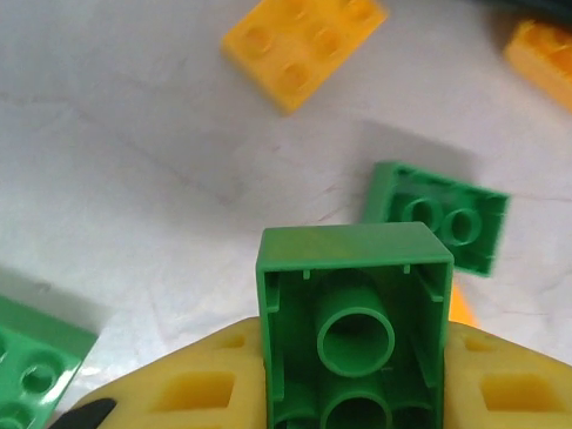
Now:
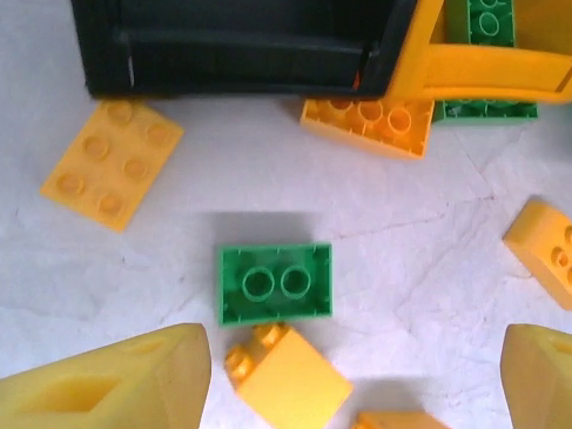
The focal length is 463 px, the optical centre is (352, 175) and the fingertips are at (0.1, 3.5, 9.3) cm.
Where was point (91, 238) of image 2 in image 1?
[250, 113]
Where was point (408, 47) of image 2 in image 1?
out of view
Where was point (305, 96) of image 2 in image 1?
[525, 17]
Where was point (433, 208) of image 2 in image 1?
out of view
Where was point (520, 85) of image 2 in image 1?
out of view
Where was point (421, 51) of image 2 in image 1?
out of view
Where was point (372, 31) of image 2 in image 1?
out of view
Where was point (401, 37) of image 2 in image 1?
out of view
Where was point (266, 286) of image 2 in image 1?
[428, 222]
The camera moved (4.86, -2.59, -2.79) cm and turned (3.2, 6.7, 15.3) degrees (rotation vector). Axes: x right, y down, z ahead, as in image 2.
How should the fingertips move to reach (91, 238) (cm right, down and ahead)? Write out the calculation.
Match in image 1: (250, 113)
Lens distortion: small
Corrected for the turn = (250, 113) rotated by (-3.2, -6.7, -15.3) degrees = (183, 174)
Disparity in x = 183 − 91 = 92 px
Pixels from centre = 183 − 352 = -169 px
Depth = (focal length × move right − pixels from centre × move ahead) ÷ disparity = (463 × 4.86 − (-169) × (-2.79)) ÷ 92 = (2250.18 − 471.51) ÷ 92 = 1778.67 ÷ 92 = 19.3 cm
Right of the camera = (x − centre x) × depth ÷ focal length = (91 − 352) × 19.3 ÷ 463 = -10.9 cm
Down from the camera = (y − centre y) × depth ÷ focal length = (238 − 175) × 19.3 ÷ 463 = 2.6 cm
Offset = (right, down, depth) − fingertips = (-10.9, 2.6, 19.3) − (0.1, 3.5, 9.3) = (-11.0, -0.9, 10.0) cm
Would closing now pinch that exact spot? no
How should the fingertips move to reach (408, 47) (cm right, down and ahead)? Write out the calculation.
Match in image 1: out of view, so can't triangulate
Estimated depth ≈ 19.5 cm
Right of the camera = (x − centre x) × depth ÷ focal length = (408 − 352) × 19.5 ÷ 463 = 2.4 cm
Down from the camera = (y − centre y) × depth ÷ focal length = (47 − 175) × 19.5 ÷ 463 = -5.4 cm
Offset = (right, down, depth) − fingertips = (2.4, -5.4, 19.5) − (0.1, 3.5, 9.3) = (2.3, -8.9, 10.2) cm
Would closing now pinch that exact spot? no
